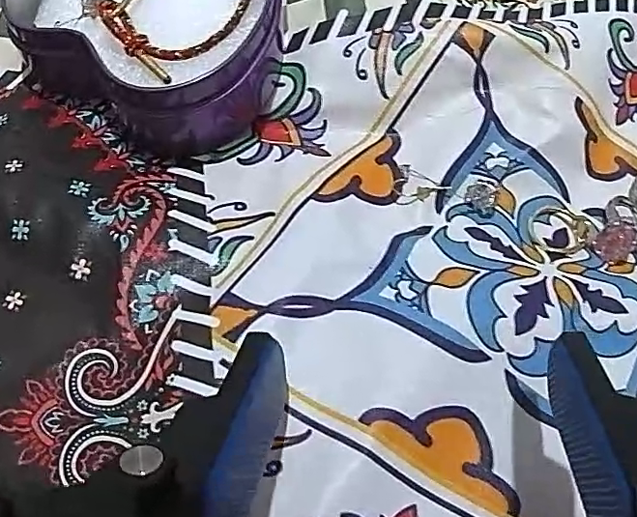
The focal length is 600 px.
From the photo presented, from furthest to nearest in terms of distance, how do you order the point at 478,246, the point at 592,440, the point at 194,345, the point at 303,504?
the point at 478,246 > the point at 194,345 > the point at 303,504 > the point at 592,440

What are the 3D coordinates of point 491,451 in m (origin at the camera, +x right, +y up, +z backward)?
(0.039, -0.047, -0.132)

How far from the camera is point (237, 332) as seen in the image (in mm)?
146

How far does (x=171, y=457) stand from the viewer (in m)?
0.088

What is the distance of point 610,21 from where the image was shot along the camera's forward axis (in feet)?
0.629

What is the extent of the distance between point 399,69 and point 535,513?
141 millimetres

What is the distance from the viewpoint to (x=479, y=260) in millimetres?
162

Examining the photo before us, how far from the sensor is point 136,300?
0.152 meters

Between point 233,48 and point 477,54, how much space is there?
81mm

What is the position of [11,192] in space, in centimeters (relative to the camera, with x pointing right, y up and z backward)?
(-9.5, 1.7, -16.4)

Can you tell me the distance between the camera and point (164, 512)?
7.8cm

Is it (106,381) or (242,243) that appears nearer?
(106,381)

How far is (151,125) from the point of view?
0.168m

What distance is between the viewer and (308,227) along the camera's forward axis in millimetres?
165

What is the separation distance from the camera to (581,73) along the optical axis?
0.186 m

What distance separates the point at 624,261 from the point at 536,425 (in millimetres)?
67

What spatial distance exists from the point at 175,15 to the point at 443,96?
9.3 cm

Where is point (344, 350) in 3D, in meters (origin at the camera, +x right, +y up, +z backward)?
(0.006, -0.022, -0.144)

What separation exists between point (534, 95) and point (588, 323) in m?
0.081

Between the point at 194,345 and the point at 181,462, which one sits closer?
the point at 181,462

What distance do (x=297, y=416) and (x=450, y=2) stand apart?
14.9cm

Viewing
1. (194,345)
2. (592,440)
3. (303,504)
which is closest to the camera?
(592,440)

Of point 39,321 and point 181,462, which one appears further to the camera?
point 39,321
